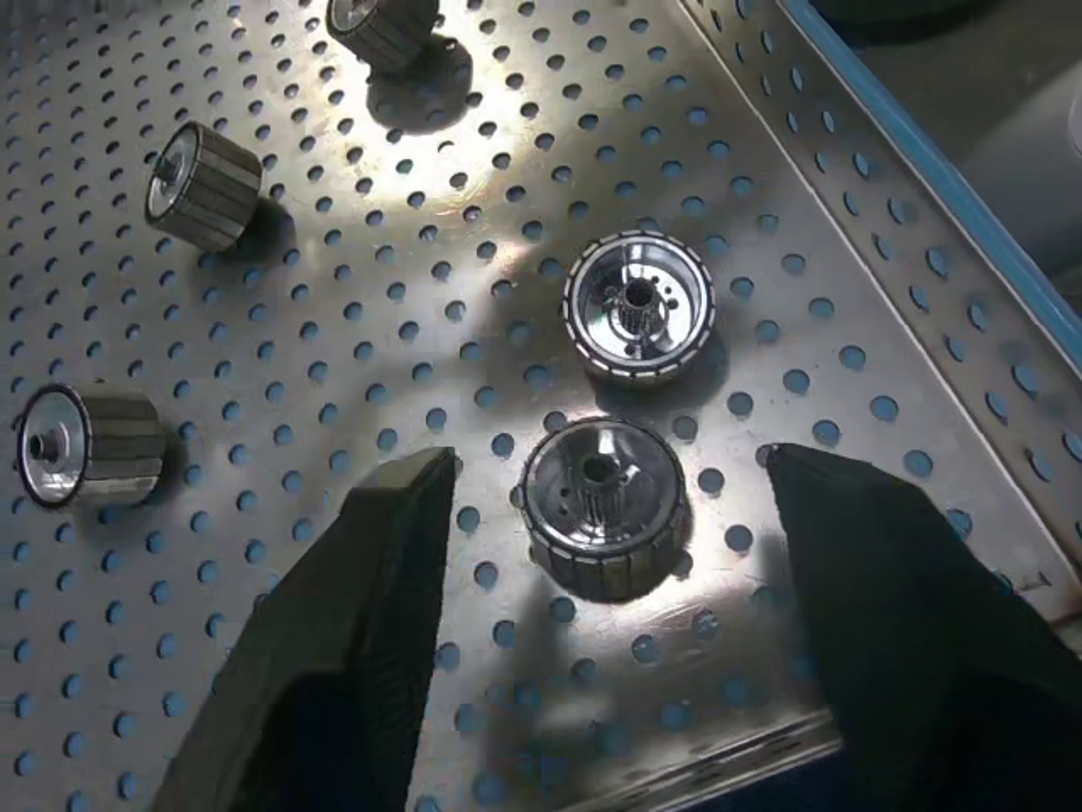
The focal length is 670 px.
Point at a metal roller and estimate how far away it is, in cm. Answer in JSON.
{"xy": [604, 510], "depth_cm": 14.9}
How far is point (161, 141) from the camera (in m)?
0.248
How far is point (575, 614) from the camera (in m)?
0.154
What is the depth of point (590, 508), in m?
0.150
